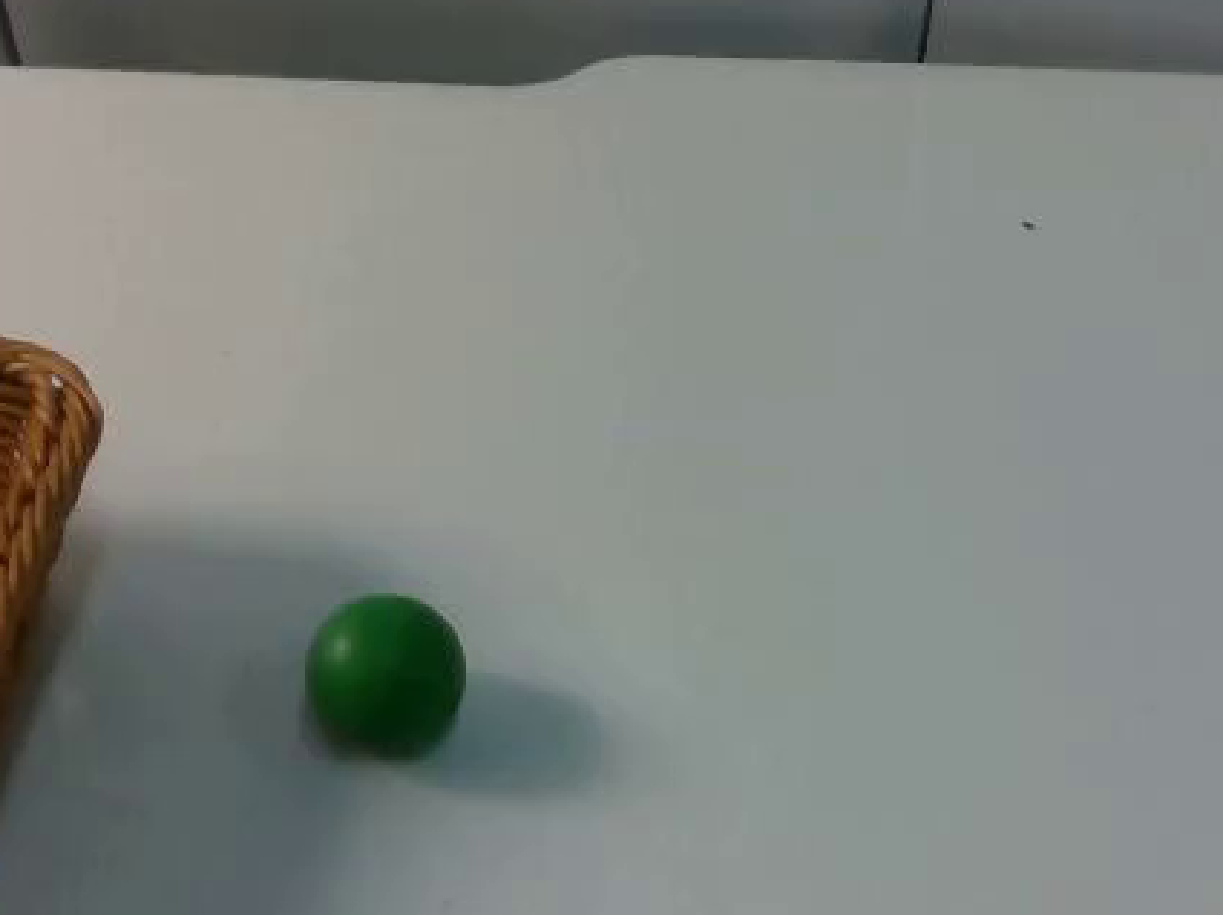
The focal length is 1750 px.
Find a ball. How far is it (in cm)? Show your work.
Location: (389, 671)
Opposite edges: (385, 594), (385, 761)
Apparent span = 761 - 594 = 167 px
Physical span ≈ 4.6 cm
Depth = focal length × physical span / apparent span = 1750 × 4.6 / 167 = 48.2 cm
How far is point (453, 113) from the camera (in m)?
0.72
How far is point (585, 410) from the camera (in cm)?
59.4
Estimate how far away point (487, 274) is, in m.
0.65
